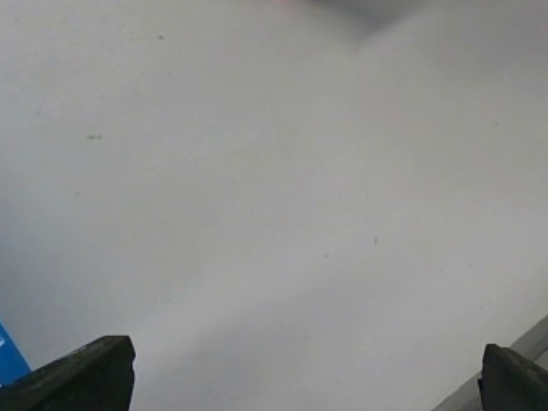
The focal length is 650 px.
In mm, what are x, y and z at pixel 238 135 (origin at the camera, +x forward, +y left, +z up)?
(401, 21, 42)

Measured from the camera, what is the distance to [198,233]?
37.2 cm

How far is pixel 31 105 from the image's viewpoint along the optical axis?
1.197 feet

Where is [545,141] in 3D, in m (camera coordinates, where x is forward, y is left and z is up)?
(0.489, -0.210, 0.050)

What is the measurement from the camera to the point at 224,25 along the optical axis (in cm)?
42.3

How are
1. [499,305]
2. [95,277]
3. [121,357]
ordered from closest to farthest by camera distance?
[121,357]
[95,277]
[499,305]

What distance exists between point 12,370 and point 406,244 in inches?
10.36

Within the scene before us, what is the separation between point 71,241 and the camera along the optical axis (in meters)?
0.35

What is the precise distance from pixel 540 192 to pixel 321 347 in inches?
8.62

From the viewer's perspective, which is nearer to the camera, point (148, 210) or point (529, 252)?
point (148, 210)

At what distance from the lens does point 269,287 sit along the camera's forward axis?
37.5 centimetres

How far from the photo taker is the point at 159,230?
0.36m

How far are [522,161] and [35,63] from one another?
334 millimetres

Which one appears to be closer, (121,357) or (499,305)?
(121,357)

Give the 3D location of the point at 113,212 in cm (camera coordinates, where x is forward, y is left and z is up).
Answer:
(36.0, 8.7, -0.4)

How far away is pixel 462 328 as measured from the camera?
41.1 cm

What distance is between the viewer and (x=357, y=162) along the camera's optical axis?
0.42 metres

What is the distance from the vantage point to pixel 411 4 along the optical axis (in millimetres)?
483

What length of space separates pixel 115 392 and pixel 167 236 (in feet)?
0.75

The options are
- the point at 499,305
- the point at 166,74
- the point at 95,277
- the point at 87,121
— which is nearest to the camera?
the point at 95,277

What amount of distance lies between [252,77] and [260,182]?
0.227ft

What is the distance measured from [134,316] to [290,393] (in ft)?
0.32

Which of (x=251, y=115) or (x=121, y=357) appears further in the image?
(x=251, y=115)
